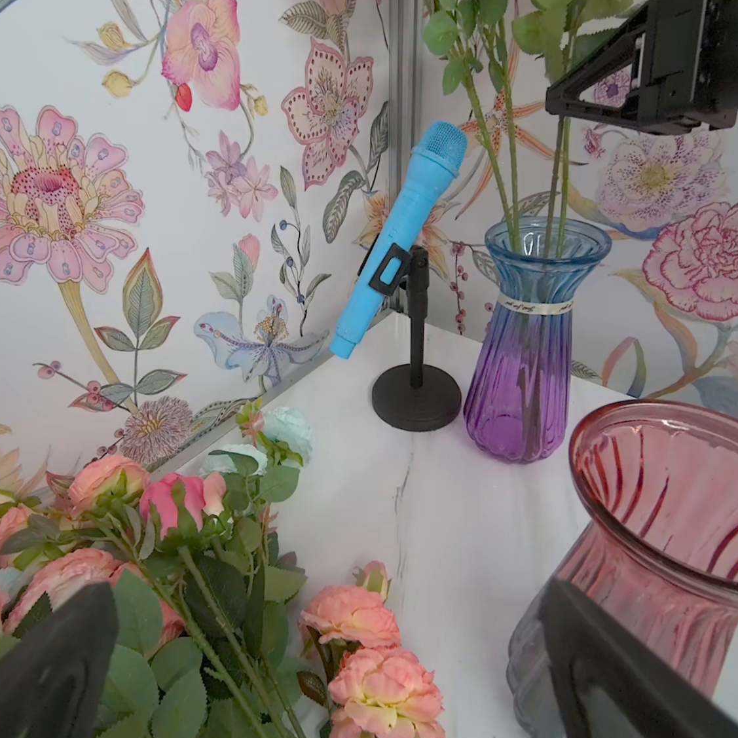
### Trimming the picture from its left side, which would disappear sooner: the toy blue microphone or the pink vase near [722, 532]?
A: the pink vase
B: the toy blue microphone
B: the toy blue microphone

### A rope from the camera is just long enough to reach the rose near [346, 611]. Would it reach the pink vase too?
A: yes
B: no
A: yes

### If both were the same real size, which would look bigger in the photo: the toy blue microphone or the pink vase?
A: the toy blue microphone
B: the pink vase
B: the pink vase

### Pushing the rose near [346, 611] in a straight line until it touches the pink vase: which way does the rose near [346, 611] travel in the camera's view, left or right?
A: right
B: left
A: right

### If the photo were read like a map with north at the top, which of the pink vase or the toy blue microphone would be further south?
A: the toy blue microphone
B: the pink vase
B: the pink vase

